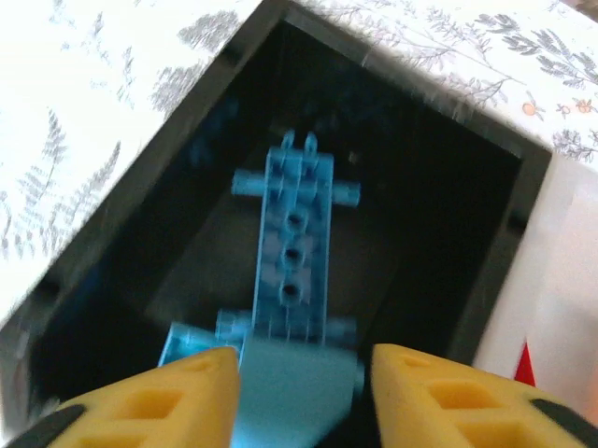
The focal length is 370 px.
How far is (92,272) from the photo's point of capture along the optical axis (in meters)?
0.102

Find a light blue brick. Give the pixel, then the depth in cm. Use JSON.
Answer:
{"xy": [294, 392], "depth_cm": 11.7}

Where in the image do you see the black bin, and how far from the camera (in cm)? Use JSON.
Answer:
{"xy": [401, 83], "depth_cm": 13.0}

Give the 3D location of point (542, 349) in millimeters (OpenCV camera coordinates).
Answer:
(130, 68, 195)

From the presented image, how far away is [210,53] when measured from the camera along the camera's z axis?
0.210m

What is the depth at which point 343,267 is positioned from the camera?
7.38 inches

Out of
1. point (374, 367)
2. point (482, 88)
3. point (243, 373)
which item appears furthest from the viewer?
point (482, 88)

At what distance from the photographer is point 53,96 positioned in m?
0.190

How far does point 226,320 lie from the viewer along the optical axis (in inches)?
6.12

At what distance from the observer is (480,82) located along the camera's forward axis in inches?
9.22

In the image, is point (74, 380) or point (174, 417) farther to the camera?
point (74, 380)

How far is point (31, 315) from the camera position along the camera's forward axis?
0.308ft

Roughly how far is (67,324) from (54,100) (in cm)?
14.2

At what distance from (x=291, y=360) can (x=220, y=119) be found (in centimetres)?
8.6

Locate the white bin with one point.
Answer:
[551, 280]

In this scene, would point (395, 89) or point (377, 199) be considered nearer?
point (395, 89)

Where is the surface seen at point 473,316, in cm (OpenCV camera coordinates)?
(5.3, 2.9, 11.2)

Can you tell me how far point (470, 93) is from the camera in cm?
23.1

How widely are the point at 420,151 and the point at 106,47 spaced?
0.590 feet

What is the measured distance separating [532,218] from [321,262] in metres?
0.084
